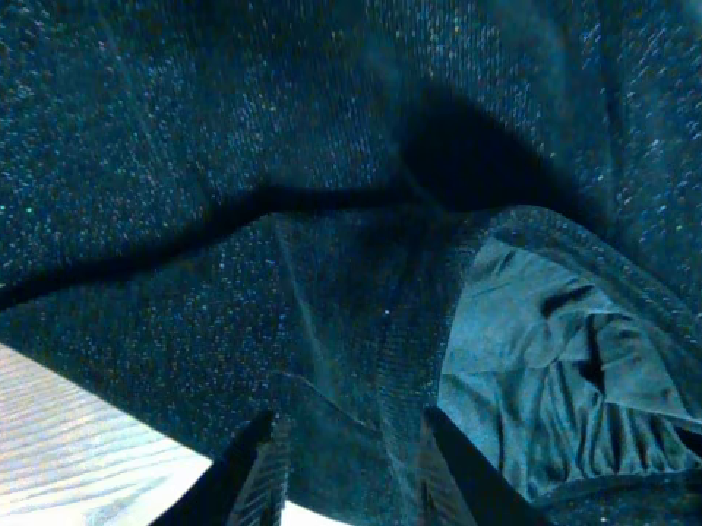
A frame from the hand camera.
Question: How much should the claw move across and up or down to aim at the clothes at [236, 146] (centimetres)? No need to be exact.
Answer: Just 6 centimetres left and 1 centimetre up.

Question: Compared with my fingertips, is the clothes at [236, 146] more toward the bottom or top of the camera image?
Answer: The clothes at [236, 146] is nearer the top of the camera image than the fingertips.

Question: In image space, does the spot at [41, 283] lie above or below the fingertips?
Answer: In the shot, the spot at [41, 283] is above the fingertips.

